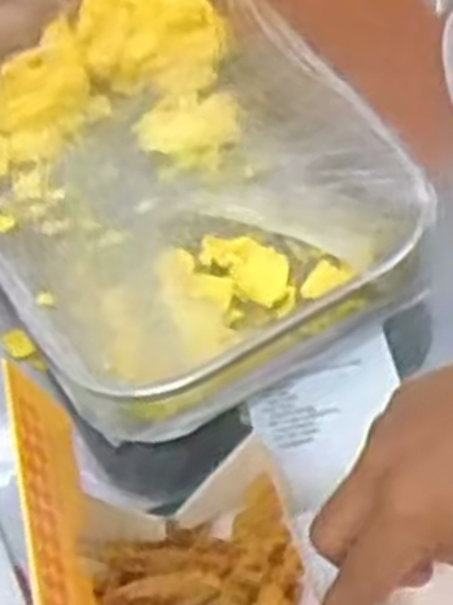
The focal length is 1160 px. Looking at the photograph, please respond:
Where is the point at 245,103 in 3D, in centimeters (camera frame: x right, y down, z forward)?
(1.1, -10.6, 63.2)

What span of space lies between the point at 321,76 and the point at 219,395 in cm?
18.9

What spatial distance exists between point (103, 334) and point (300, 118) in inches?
6.00

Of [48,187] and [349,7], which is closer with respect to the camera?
[48,187]

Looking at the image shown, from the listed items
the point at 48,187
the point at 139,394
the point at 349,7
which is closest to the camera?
the point at 139,394

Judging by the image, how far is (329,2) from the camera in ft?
2.737

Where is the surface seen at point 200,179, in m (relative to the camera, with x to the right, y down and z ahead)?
(-0.014, -0.070, 0.682)

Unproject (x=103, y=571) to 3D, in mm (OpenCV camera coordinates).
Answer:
(-57, 124, 535)

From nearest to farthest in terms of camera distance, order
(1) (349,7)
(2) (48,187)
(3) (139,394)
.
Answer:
1. (3) (139,394)
2. (2) (48,187)
3. (1) (349,7)

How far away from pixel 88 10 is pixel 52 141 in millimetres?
78

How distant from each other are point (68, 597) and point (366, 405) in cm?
23.9

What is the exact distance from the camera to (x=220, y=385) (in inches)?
21.99

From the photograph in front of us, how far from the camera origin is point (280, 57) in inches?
25.30

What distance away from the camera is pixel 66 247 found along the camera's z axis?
66.0 centimetres

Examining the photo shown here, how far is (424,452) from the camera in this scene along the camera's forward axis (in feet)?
1.273

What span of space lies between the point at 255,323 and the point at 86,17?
215 mm

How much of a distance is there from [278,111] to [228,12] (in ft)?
0.277

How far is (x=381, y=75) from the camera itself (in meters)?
0.846

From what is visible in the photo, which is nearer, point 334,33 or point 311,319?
point 311,319

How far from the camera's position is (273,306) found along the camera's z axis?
2.017ft

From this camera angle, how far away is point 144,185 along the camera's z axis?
2.226 feet

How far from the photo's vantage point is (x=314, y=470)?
57.1 cm

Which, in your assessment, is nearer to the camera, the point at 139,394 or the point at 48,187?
the point at 139,394
